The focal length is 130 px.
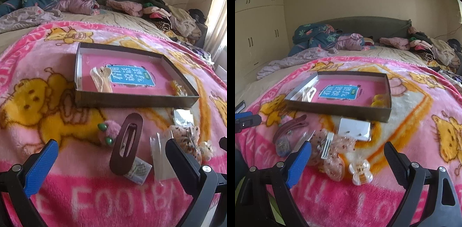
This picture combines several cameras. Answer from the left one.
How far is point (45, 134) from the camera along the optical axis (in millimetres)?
186

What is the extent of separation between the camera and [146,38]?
65.4cm

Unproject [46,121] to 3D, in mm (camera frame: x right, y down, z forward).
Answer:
(-110, 15, 197)

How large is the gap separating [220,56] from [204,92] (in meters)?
1.620

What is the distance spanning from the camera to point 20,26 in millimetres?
508

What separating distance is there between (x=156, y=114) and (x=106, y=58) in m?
0.229

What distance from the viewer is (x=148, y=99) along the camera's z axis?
25.1 centimetres

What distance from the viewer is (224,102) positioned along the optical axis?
1.358 ft

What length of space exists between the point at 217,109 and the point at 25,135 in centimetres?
52.1

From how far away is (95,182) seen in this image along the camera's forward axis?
0.551 ft

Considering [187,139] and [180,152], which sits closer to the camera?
[180,152]

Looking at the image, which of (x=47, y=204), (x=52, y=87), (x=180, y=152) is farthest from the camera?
(x=52, y=87)

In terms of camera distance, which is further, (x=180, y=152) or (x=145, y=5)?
(x=145, y=5)

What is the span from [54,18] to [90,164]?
94.1 centimetres

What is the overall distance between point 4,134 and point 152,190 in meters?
0.249

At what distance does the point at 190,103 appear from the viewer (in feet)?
0.979

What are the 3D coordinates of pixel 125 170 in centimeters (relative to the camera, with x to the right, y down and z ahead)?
(1.6, 7.7, 16.6)

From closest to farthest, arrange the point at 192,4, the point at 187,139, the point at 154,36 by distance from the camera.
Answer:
1. the point at 187,139
2. the point at 154,36
3. the point at 192,4

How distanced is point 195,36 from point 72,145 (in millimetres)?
2067

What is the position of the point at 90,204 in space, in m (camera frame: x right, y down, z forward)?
(-0.030, 0.125, 0.147)

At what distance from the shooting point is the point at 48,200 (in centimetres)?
13.3

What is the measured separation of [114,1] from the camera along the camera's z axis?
1296 mm

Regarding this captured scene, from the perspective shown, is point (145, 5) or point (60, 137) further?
point (145, 5)
